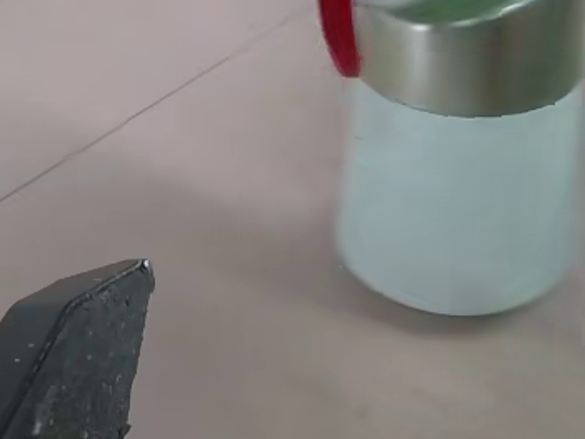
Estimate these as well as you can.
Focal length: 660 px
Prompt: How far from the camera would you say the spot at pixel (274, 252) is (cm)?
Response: I'd estimate 22.0 cm.

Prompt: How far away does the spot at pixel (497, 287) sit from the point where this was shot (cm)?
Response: The depth is 19.2 cm.

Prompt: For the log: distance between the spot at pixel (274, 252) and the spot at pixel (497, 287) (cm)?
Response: Best guess: 7.3 cm.

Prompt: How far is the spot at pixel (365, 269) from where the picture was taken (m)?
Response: 0.207 m, roughly.

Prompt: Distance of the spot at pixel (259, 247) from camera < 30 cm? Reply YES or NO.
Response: YES

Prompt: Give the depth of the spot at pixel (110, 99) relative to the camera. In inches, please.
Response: Somewhere near 11.5 in.

